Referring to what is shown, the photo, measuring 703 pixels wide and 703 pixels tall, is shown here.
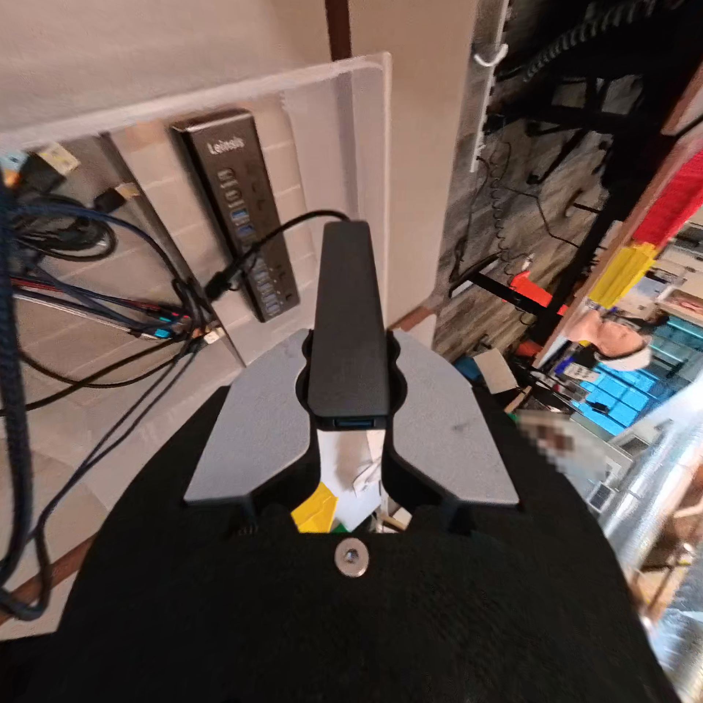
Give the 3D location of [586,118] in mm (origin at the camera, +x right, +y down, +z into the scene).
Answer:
(1055, -1050, 1327)

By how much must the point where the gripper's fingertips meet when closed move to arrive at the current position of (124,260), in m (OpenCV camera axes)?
(-0.169, -0.060, 0.075)

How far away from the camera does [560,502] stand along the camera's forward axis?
0.204 ft

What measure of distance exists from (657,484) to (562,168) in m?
5.680

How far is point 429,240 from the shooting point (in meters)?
0.454

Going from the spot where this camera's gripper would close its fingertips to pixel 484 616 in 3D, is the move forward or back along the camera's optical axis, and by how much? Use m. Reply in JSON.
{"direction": "back", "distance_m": 0.101}

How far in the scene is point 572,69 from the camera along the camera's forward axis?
1260 millimetres

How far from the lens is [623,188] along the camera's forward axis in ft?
3.678

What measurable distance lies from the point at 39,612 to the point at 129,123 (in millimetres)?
229

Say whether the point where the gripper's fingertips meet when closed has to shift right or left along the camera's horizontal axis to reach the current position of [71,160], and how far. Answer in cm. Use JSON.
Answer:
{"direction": "left", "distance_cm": 16.0}

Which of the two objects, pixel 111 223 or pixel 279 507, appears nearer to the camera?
pixel 279 507

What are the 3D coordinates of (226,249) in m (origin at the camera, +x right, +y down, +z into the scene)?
(-0.111, -0.091, 0.262)

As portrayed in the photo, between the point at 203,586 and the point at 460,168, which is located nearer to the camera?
the point at 203,586

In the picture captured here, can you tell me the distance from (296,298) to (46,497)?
315 millimetres

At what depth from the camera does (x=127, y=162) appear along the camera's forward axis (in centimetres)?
19.0

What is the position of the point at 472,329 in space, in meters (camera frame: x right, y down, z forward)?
(1.261, -0.231, 3.074)

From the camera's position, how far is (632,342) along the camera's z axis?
64.01 inches

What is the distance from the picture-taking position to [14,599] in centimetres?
12.0

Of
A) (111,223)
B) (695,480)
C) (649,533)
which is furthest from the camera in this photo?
(695,480)

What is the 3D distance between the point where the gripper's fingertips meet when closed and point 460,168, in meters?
1.704

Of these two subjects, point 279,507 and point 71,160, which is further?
point 71,160

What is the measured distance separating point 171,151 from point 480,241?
221.6cm

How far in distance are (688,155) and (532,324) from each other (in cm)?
424.8

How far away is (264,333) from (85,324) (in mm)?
159

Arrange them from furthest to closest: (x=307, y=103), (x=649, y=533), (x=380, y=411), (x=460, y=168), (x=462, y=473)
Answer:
(x=649, y=533), (x=460, y=168), (x=307, y=103), (x=380, y=411), (x=462, y=473)

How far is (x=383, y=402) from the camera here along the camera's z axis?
93mm

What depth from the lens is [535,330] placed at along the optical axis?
174.6 cm
